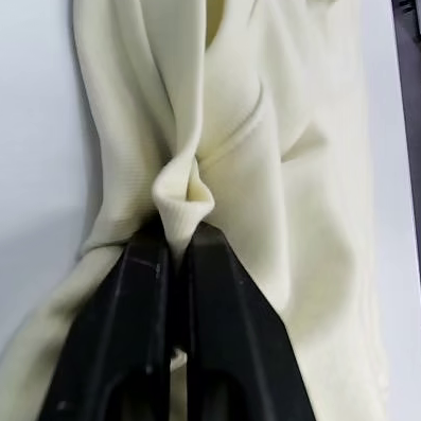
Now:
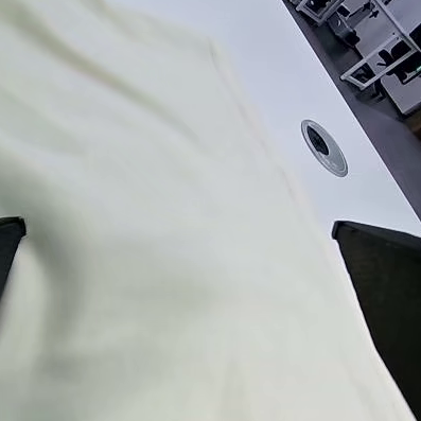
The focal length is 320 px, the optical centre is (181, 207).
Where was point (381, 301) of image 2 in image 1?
on the gripper
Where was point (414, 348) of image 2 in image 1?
on the gripper
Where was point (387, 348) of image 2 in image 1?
on the gripper
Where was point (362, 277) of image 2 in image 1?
on the gripper
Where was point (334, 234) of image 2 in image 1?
on the gripper
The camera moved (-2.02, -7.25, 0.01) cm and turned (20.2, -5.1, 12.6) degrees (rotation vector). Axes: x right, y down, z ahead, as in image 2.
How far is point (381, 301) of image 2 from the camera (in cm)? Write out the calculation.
Same point in image 1: it moves with the camera, so can't triangulate
Depth ≈ 7.6 cm
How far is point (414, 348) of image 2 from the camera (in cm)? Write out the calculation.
Same point in image 1: it moves with the camera, so can't triangulate
Depth ≈ 6.5 cm
